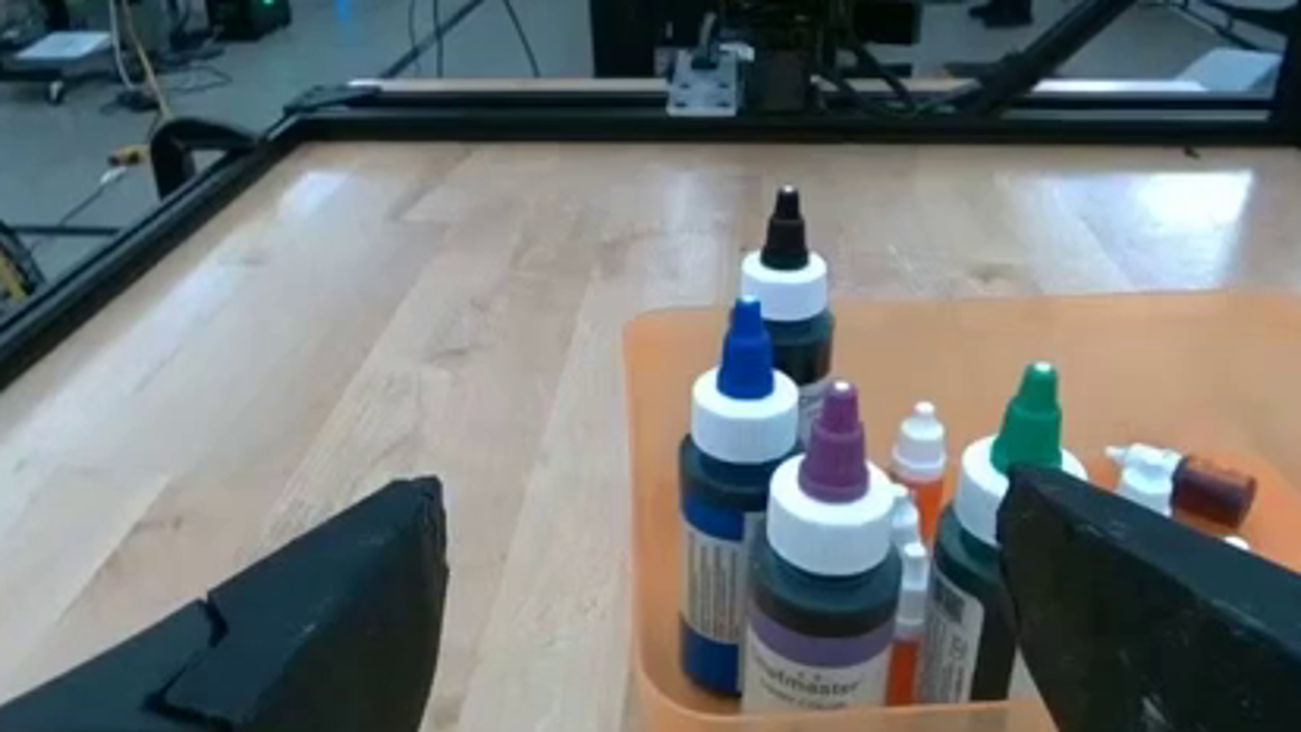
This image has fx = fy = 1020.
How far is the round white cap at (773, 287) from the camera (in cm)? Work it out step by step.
True size ~ 2.6 cm
Edges: (743, 287), (828, 287)
Size in the image = 828 - 743 = 85 px
Depth = focal length * true size / size in the image = 1020 * 2.6 / 85 = 31.2 cm
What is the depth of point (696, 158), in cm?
71.5
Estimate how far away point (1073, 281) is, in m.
0.53
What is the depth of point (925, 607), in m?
0.25
